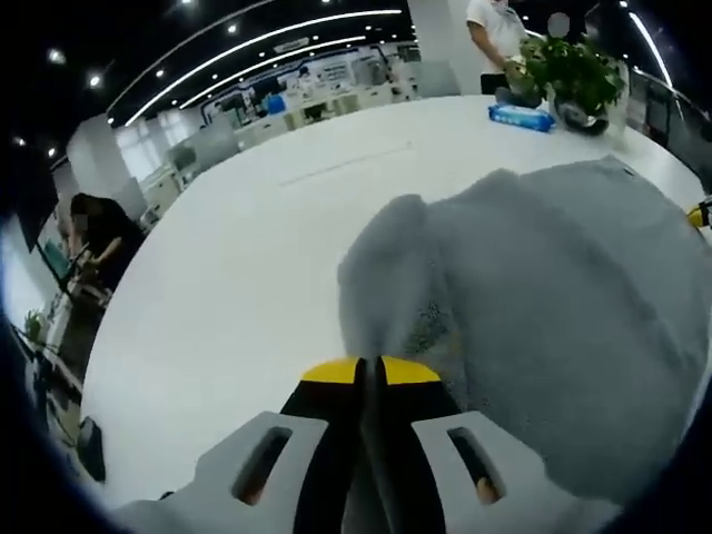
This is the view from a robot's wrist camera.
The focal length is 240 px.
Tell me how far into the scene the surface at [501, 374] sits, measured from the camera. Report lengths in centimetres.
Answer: It's 10.1 centimetres away.
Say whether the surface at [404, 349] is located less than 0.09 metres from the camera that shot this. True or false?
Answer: false
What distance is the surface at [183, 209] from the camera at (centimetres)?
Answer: It's about 48.5 centimetres away.
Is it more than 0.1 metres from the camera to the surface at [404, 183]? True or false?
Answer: true
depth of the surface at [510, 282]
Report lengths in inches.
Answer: I'd say 5.4 inches.
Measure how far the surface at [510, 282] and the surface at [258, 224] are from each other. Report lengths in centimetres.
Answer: Approximately 28.6 centimetres.
